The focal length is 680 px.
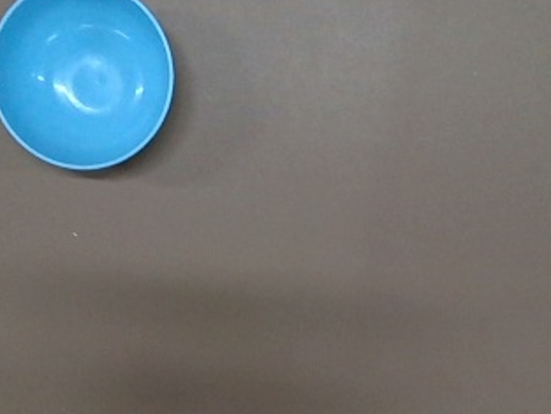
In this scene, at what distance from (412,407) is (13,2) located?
471 millimetres

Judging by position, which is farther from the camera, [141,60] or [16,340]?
[16,340]

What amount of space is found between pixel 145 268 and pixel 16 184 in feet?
0.417

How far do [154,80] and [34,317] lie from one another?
0.226m

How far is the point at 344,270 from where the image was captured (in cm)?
57.1

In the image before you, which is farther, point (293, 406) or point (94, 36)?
point (293, 406)

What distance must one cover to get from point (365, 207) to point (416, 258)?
0.061 meters

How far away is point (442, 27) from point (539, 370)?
29.8 cm

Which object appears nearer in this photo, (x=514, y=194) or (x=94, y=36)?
(x=94, y=36)

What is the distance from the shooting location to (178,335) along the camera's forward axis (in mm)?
573

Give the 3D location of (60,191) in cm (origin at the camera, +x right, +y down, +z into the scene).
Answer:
(-17.8, -1.3, 55.9)

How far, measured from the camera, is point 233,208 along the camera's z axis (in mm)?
564

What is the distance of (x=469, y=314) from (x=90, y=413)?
33.7cm

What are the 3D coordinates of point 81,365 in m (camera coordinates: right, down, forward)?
(-0.168, 0.137, 0.573)

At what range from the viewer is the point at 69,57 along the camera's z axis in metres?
0.536

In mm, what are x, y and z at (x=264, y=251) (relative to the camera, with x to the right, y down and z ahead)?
(-9, 38, 568)

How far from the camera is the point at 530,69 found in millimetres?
561

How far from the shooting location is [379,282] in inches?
22.57

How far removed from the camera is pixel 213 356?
0.575 m

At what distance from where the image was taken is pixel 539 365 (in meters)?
0.583

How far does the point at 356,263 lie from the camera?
22.49 inches
